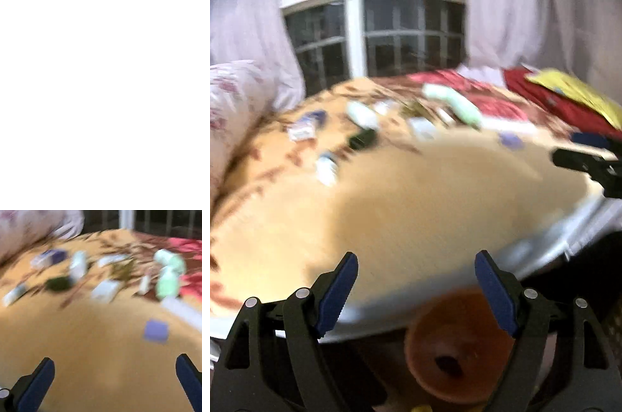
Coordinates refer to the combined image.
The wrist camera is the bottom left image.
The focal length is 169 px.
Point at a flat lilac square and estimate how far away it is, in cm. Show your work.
Location: (156, 331)
Opposite edges: (144, 329), (168, 333)
Apparent size = √((168 - 144)² + (333 - 329)²) = 24 px
True size ≈ 3.2 cm
Depth = focal length × true size / apparent size = 169 × 3.2 / 24 = 22.5 cm
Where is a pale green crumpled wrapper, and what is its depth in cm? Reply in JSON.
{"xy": [168, 277], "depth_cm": 32.7}
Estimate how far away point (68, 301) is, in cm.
30.3
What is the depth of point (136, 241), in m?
0.619
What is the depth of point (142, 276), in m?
0.396
